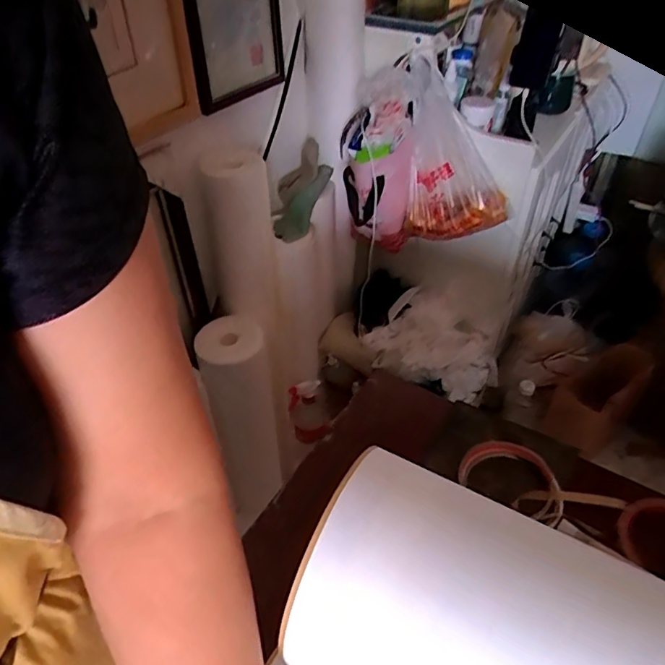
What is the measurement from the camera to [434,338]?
4.321ft

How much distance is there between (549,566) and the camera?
31.5 cm

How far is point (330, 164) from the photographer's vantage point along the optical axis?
46.62 inches

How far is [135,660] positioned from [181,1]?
84.1 cm

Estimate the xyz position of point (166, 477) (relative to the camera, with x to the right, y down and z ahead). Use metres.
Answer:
(-0.082, 0.072, 0.265)

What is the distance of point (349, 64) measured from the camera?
1143 millimetres

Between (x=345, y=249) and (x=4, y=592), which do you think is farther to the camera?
(x=345, y=249)

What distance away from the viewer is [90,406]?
23.0cm

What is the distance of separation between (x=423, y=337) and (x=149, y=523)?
1.126m

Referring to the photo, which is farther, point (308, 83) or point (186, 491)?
point (308, 83)

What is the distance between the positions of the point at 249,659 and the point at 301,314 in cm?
105.1

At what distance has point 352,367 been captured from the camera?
1.388m

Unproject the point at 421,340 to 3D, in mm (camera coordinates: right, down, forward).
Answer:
(221, 21, 1334)

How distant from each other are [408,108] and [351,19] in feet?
0.681

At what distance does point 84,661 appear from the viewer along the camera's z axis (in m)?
0.302

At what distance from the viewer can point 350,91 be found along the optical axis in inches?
46.10

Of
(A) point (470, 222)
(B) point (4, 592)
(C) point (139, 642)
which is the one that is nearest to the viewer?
(B) point (4, 592)

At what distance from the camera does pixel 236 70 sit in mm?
1010

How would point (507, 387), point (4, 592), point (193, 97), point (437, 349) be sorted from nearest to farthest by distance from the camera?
point (4, 592) < point (193, 97) < point (437, 349) < point (507, 387)

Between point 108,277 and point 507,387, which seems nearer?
point 108,277

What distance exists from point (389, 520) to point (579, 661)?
0.124 m

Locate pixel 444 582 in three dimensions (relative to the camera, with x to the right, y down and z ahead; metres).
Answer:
(0.066, 0.147, 0.315)

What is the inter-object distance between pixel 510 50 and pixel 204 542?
1.346m
